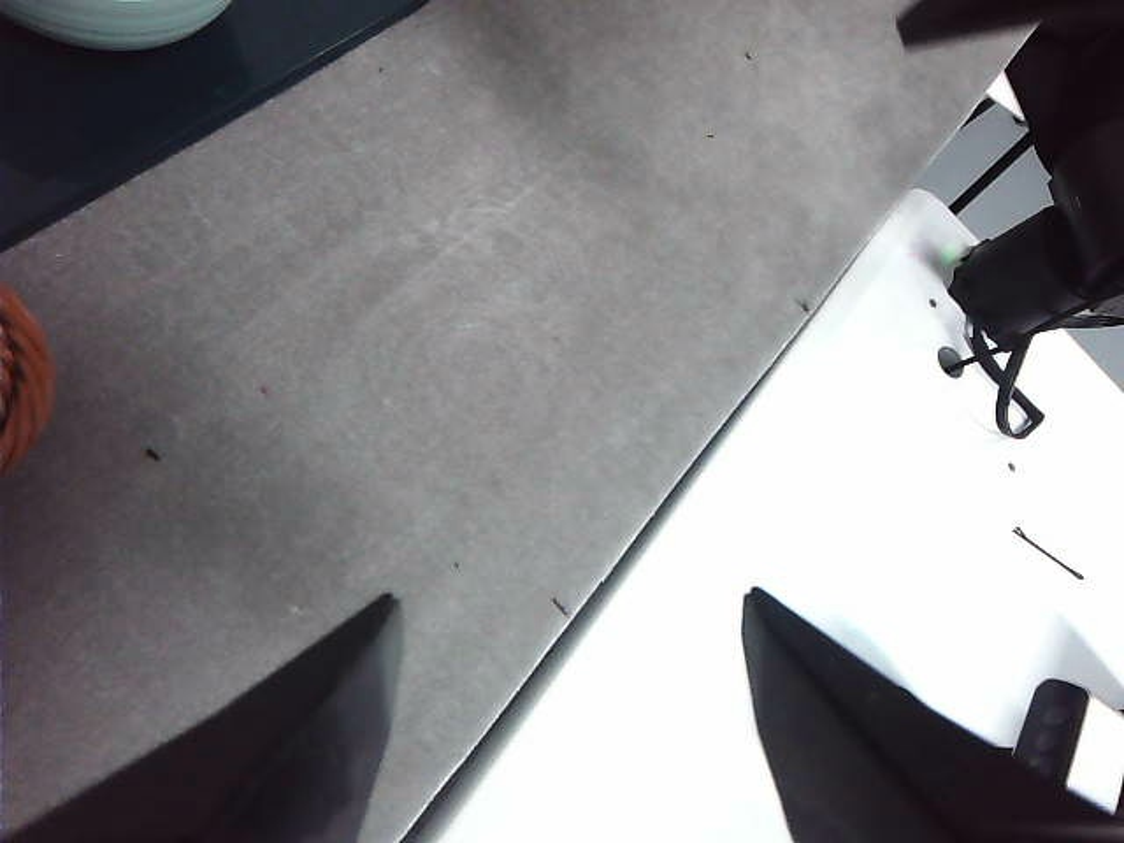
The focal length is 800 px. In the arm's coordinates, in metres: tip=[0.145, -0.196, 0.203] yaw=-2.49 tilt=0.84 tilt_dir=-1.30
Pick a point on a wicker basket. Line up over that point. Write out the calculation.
Wicker basket: pixel (25, 355)
Going straight down, the gripper lands at: (379, 700)
Gap right in the picture ~ -0.112 m
Gap up in the picture ~ 0.081 m
Picture right, in the arm's axes = (cos(yaw), sin(yaw)) = (cos(-2.49), sin(-2.49)) = (-0.795, -0.606)
Picture up, in the arm's axes = (-sin(yaw), cos(yaw)) = (0.606, -0.795)
Move = gap right * picture right + gap up * picture up = -0.112 * (-0.795, -0.606) + 0.081 * (0.606, -0.795) = (0.138, 0.003) m
New position = tip + move = (0.145, -0.196) + (0.138, 0.003) = (0.283, -0.193) m
Length of the move = sqrt(0.138**2 + 0.003**2) = 0.138 m
Lined up already (within 0.02 m)? 0.138 >= 0.02, so no
